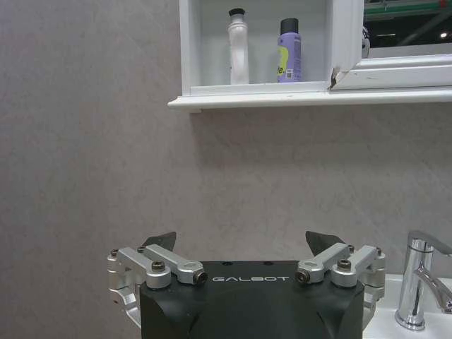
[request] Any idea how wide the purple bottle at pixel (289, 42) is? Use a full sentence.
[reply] Width-wise, the purple bottle at pixel (289, 42) comes in at 0.04 meters.
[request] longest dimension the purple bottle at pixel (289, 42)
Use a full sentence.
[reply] At full length, the purple bottle at pixel (289, 42) measures close to 0.11 meters.
